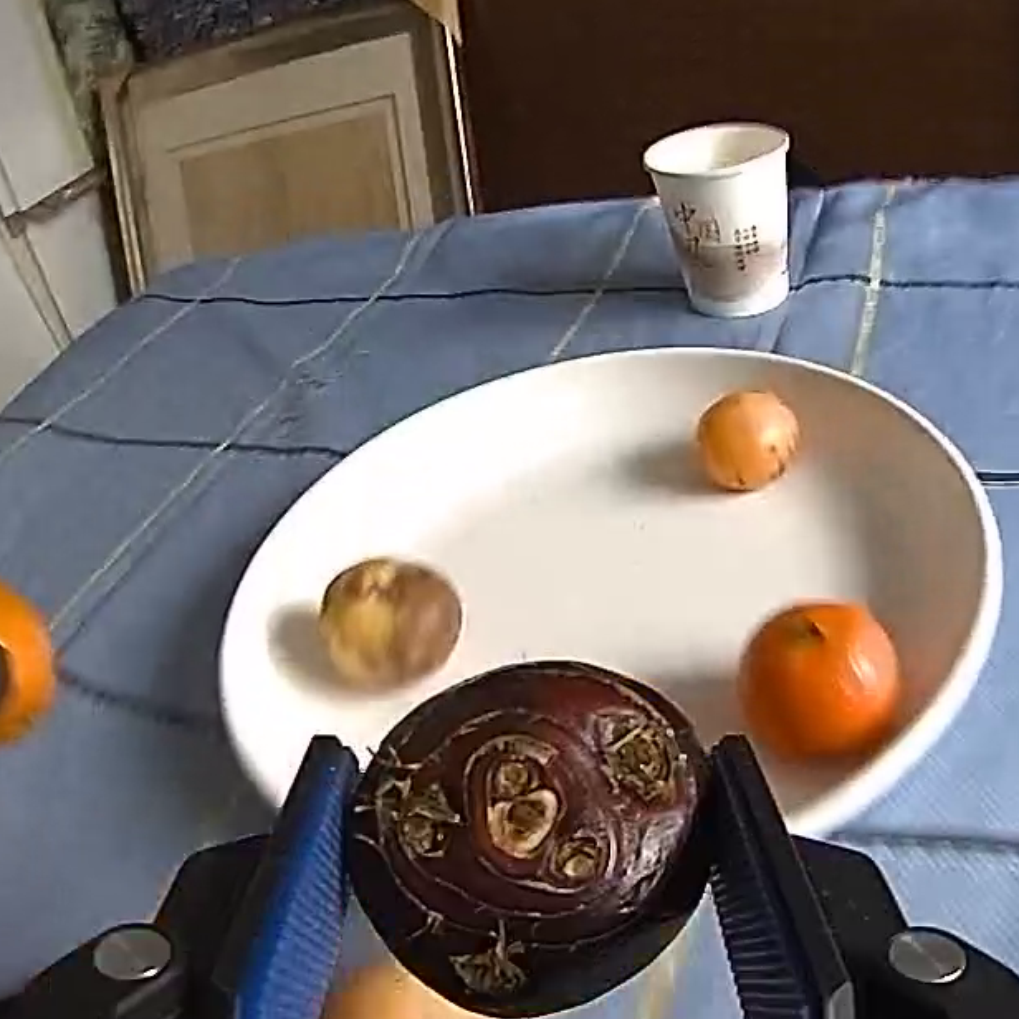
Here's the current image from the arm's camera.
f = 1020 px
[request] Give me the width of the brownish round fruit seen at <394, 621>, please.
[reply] That'd be about 4.6 centimetres.
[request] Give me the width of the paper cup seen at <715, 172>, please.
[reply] That'd be about 6.0 centimetres.
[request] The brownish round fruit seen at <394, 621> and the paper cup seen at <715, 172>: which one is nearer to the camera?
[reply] That's the brownish round fruit.
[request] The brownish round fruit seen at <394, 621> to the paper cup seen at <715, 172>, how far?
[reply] Around 27.2 centimetres, point to point.
